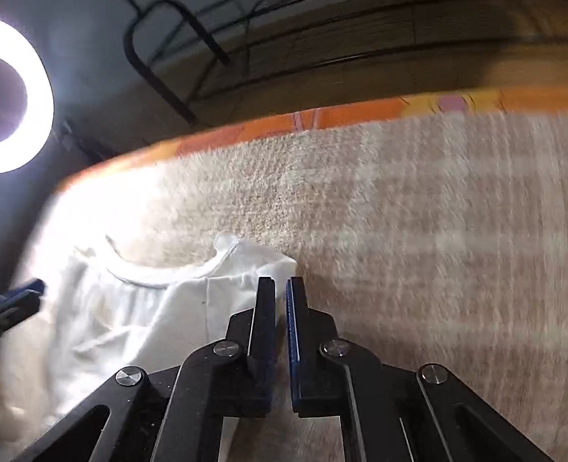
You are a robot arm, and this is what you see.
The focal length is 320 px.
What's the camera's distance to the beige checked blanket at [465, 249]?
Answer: 0.113 m
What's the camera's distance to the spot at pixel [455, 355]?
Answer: 0.098 m
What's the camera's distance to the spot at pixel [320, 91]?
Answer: 0.686 m
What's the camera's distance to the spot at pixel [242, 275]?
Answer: 0.150 m
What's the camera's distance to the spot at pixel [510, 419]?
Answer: 0.075 m
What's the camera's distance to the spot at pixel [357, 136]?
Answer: 0.167 m
